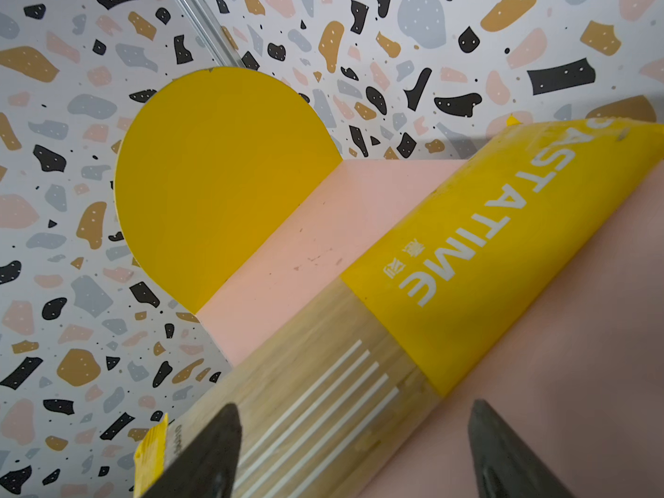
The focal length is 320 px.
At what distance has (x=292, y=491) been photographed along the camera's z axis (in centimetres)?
11.1

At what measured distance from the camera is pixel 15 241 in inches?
20.58

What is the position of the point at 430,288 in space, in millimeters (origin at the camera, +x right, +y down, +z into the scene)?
(41, 15, 129)

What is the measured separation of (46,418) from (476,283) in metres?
0.759

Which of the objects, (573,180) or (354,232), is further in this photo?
(354,232)

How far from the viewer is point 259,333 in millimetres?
217

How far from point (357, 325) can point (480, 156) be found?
112mm

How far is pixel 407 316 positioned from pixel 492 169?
0.278ft

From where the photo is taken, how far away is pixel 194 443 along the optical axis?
8.0 centimetres

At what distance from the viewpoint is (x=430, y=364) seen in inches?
4.54

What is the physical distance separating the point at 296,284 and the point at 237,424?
13.7cm

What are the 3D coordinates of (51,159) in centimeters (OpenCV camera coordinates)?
(-43.7, -13.3, 52.6)

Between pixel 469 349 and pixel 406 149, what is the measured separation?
1.326 feet

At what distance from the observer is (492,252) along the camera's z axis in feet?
0.408

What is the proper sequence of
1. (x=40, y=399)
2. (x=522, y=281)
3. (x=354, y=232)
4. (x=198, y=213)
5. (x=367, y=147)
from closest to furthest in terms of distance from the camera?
(x=522, y=281) → (x=354, y=232) → (x=198, y=213) → (x=367, y=147) → (x=40, y=399)

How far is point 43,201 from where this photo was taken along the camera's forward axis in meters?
0.532

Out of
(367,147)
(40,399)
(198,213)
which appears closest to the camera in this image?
(198,213)

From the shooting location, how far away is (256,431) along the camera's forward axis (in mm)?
130

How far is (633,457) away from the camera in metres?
0.085

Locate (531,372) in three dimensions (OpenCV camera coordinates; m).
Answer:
(0.073, 0.042, 0.112)

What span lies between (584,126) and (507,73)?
201mm

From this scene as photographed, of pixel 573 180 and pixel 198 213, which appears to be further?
pixel 198 213

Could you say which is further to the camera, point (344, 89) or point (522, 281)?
point (344, 89)
